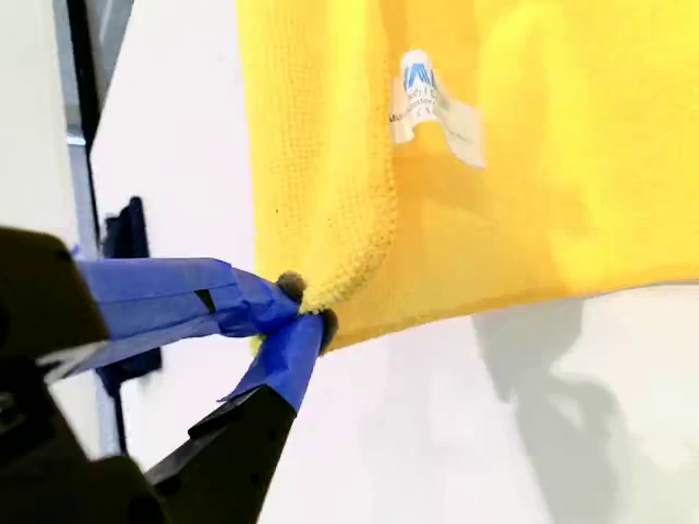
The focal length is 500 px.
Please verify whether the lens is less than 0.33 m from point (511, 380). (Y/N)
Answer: Y
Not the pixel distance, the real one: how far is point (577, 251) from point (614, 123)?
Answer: 0.046 m
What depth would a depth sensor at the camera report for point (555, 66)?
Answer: 0.186 m
